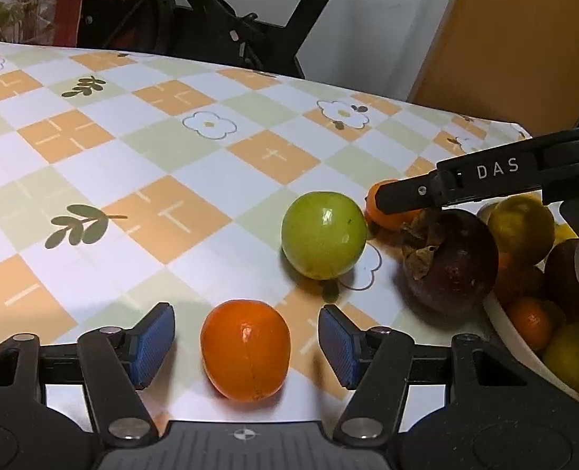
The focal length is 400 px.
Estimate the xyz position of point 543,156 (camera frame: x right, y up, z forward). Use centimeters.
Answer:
(11.1, 3.2, 14.4)

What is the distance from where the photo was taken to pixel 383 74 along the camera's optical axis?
1.211 m

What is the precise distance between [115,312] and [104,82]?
0.243 metres

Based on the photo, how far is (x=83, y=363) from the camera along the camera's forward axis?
7.8 cm

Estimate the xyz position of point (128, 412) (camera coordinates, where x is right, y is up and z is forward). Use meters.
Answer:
(-0.029, -0.033, 0.064)

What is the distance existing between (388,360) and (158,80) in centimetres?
33.8

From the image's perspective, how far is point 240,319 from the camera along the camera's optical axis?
0.151m

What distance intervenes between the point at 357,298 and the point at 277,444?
6.63 inches

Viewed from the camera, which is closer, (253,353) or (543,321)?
(253,353)

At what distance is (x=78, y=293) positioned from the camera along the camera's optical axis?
168 mm

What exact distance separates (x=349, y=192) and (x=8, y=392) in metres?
0.263

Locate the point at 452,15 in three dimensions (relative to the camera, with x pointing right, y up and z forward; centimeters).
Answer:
(28.1, 35.7, 54.5)

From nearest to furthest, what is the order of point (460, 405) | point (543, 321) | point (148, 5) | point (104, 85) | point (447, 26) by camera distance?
1. point (460, 405)
2. point (543, 321)
3. point (104, 85)
4. point (447, 26)
5. point (148, 5)

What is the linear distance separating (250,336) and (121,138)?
188 millimetres

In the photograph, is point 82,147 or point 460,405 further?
point 82,147

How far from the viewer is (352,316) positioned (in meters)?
0.212

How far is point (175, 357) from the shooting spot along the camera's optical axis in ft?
0.539

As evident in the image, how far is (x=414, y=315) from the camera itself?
0.741 ft

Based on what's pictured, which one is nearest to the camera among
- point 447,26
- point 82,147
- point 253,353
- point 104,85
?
point 253,353

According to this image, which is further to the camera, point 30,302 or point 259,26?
point 259,26

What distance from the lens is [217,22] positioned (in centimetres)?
75.8

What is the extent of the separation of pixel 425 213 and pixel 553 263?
12.5cm

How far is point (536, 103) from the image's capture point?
0.589 metres
